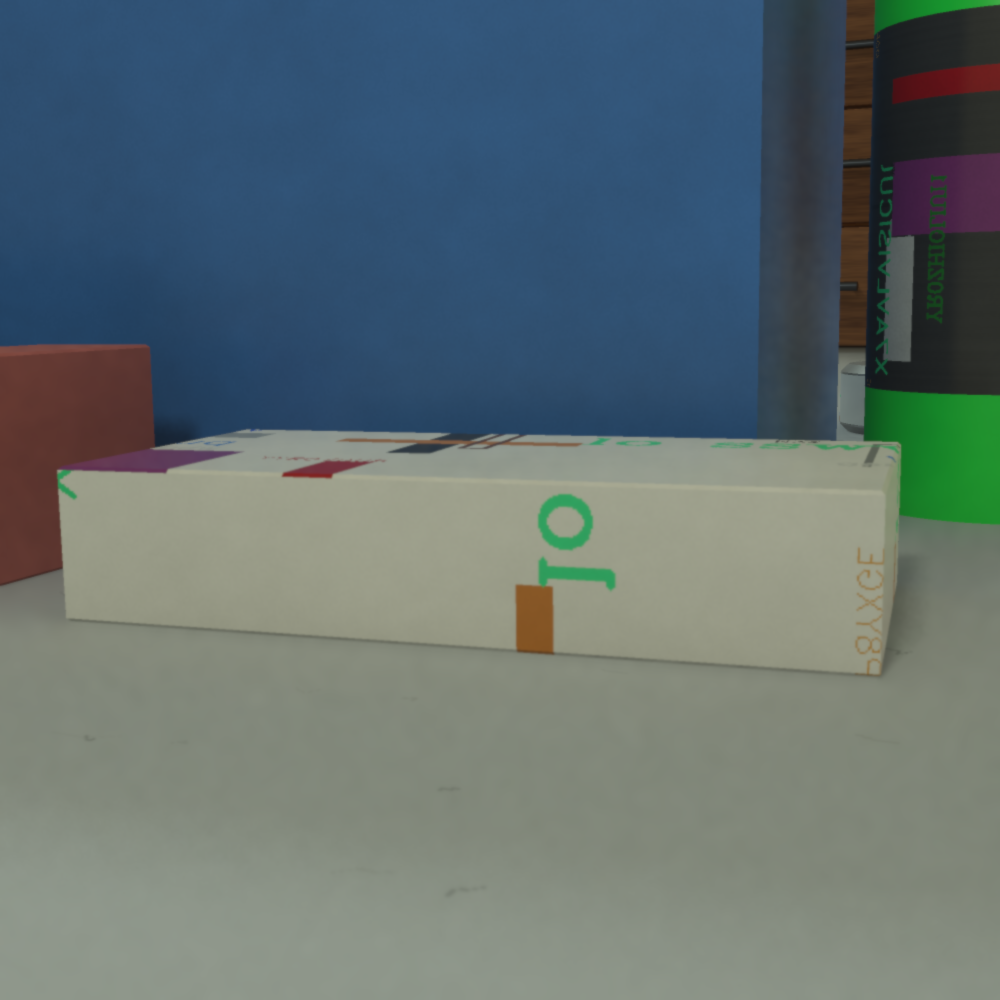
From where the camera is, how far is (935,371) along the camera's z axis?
42.8 cm

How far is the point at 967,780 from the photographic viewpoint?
0.203 meters

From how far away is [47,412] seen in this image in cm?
36.4

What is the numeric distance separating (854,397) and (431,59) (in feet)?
1.202

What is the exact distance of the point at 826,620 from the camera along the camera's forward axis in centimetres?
25.8

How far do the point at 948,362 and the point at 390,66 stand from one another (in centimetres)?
19.2

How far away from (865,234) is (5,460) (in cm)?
140.5

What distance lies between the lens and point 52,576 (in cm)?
36.3

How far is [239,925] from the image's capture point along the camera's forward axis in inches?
6.26

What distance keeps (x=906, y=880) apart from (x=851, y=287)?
149.1 cm

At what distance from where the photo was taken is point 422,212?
406 millimetres

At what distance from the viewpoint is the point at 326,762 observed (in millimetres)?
215

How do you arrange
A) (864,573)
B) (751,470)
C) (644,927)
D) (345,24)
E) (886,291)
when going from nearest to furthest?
(644,927)
(864,573)
(751,470)
(345,24)
(886,291)

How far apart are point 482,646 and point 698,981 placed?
0.140 m

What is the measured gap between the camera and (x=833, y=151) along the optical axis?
0.599 m

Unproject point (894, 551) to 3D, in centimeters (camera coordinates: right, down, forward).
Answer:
(9.0, 1.2, 31.2)

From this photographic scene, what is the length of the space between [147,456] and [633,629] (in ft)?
0.417

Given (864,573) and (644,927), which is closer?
(644,927)

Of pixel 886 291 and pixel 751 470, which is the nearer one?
pixel 751 470

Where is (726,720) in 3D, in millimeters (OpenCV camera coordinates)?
(39, 38, 233)

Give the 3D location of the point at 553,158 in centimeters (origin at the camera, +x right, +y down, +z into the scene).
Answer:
(1.5, -9.8, 39.1)

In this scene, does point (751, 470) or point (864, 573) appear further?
point (751, 470)

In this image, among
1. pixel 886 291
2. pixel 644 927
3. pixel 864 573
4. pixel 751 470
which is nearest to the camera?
pixel 644 927
